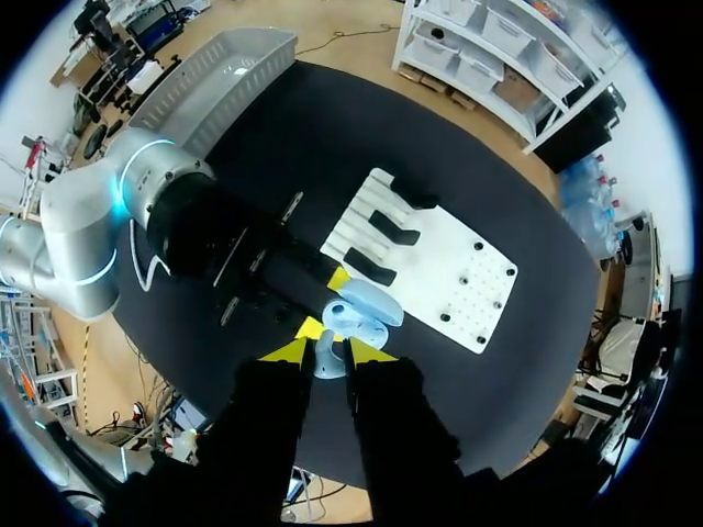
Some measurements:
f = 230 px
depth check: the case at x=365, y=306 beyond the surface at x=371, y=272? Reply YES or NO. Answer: NO
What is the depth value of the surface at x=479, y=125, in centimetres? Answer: 118.2 centimetres
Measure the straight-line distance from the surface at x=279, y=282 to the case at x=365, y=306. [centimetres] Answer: 18.9 centimetres
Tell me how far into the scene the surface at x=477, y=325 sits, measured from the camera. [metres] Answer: 0.296 metres
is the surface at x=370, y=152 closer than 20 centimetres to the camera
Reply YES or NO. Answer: NO
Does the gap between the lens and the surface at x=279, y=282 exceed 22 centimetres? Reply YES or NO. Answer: YES
